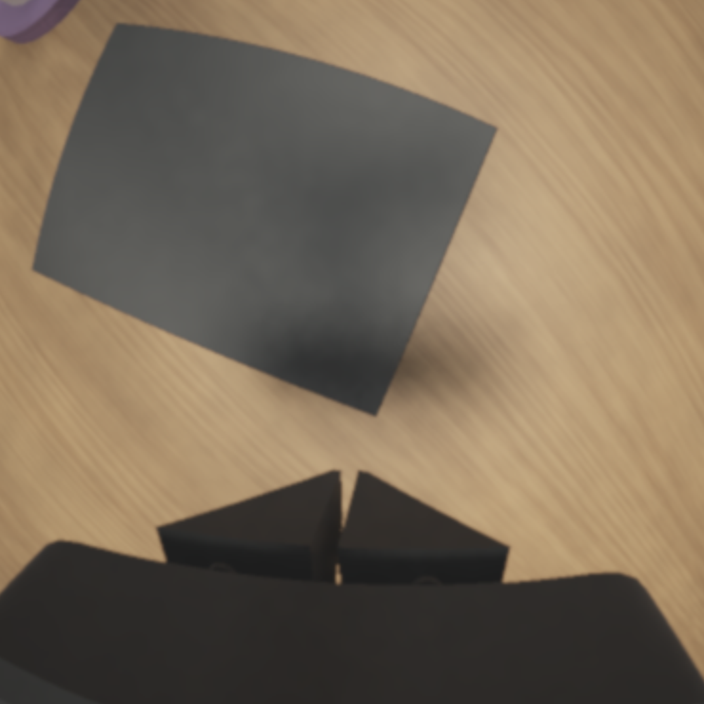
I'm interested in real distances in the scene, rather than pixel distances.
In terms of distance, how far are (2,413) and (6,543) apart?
5.51 inches

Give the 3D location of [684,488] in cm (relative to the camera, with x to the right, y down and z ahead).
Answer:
(21.7, 9.1, 21.9)

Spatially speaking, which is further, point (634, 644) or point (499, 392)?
point (499, 392)

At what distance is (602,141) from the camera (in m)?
0.180

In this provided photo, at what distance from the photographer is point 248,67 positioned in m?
0.143

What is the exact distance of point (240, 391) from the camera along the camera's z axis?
0.225 m

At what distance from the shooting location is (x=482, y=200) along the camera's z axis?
0.635ft

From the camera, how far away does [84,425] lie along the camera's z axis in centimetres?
24.0

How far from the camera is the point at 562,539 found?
0.233 metres

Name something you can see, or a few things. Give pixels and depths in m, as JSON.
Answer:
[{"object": "box", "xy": [259, 204], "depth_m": 0.156}]

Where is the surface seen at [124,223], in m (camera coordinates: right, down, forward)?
(-0.096, -0.053, 0.161)

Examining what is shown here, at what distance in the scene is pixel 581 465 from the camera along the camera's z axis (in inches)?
8.68

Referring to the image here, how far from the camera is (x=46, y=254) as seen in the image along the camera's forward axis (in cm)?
16.7

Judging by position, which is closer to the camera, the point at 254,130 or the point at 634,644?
the point at 634,644

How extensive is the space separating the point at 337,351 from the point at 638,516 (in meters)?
0.226

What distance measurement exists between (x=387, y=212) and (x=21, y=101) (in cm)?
26.0

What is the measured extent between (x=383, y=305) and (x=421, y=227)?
32 millimetres
